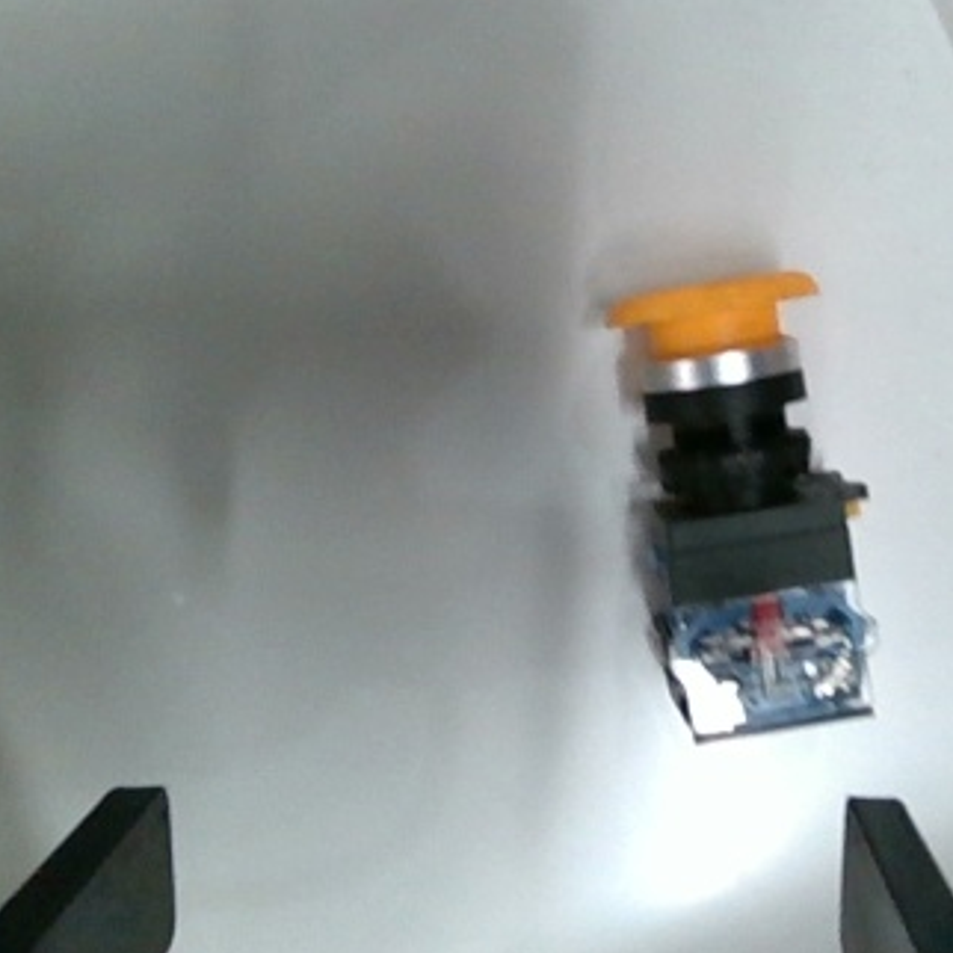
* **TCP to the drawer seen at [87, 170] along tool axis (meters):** 0.071
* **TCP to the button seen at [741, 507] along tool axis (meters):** 0.045
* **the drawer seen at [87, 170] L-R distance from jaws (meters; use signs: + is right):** -0.087
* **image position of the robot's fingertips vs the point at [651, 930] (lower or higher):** higher
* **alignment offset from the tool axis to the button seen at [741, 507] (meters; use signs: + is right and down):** [0.038, -0.037]
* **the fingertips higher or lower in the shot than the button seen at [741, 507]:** lower
